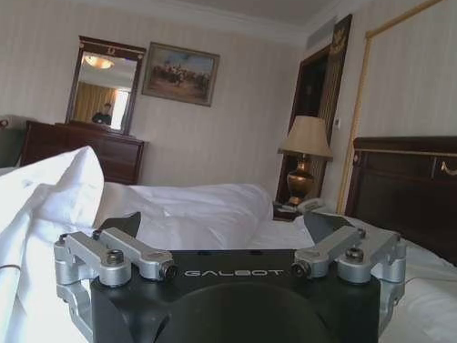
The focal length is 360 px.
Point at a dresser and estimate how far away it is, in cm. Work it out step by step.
Pixel: (120, 152)
Endpoints: (25, 140), (141, 162)
Span in pixels = √((141 − 25)² + (162 − 140)²) = 118 px
Actual span ≈ 115.4 cm
Depth = focal length × actual span ÷ span in pixels = 360 × 115.4 ÷ 118 = 352.1 cm
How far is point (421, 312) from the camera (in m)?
0.99
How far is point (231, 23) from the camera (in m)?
4.17
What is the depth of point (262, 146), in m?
4.19
